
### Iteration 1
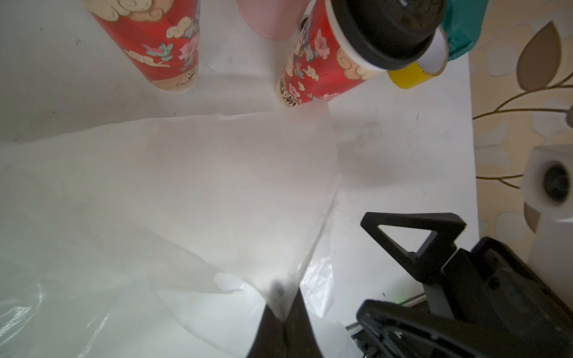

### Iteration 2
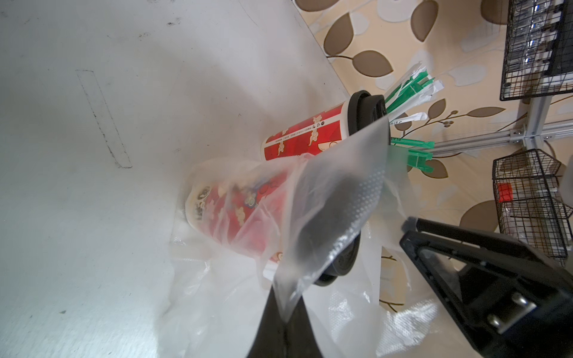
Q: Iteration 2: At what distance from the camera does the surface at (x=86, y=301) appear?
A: The surface at (x=86, y=301) sits about 0.172 meters away.
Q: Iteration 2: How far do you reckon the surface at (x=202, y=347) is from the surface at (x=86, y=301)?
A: The distance is about 0.133 meters.
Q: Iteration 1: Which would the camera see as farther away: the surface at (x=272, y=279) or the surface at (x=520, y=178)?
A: The surface at (x=520, y=178) is the farther one.
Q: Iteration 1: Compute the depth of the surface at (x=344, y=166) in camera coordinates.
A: Its depth is about 0.317 meters.
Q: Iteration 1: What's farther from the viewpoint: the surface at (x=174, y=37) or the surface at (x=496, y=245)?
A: The surface at (x=496, y=245) is further away.
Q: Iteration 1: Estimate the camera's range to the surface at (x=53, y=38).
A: It's about 0.198 meters away.
